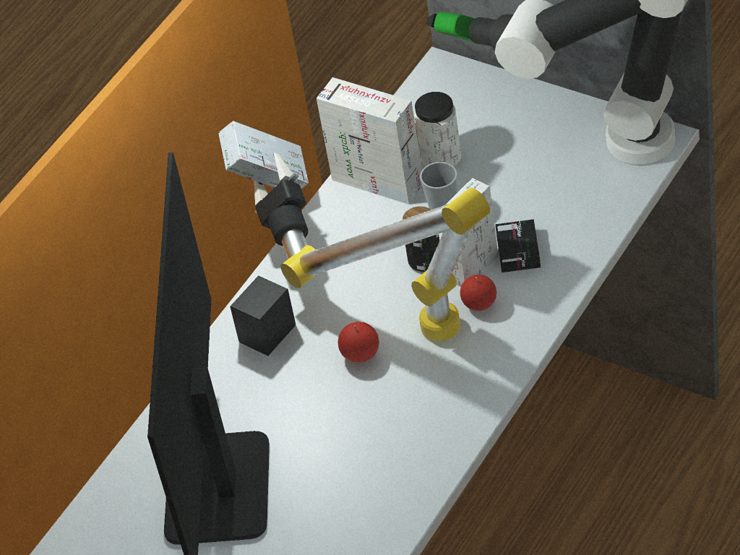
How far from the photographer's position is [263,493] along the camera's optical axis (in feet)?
12.819

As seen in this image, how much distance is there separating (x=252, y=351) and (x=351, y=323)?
0.191 m

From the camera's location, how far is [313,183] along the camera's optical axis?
5114 millimetres

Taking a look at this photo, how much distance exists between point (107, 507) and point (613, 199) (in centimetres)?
107.2

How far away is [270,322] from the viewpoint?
408.3cm

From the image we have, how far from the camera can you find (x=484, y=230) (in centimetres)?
413.2

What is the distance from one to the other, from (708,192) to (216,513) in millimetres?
1215

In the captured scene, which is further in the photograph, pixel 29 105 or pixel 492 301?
pixel 29 105

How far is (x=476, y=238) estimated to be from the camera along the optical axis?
4.121 m

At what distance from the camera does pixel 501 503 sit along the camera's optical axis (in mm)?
4852

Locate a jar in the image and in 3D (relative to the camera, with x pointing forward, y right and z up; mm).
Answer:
(437, 128), at (4284, 122, 268)

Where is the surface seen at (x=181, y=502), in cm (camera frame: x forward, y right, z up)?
(355.6, -28.3, -33.7)

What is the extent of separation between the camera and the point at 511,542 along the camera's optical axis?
15.695 ft

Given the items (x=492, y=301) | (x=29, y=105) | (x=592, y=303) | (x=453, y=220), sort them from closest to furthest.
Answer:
1. (x=453, y=220)
2. (x=492, y=301)
3. (x=592, y=303)
4. (x=29, y=105)

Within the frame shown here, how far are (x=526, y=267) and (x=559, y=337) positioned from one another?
166 millimetres

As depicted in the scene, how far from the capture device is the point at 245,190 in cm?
486.3

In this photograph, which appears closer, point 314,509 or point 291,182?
point 314,509

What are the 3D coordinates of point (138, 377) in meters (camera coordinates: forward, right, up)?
(4.725, -0.461, -0.199)
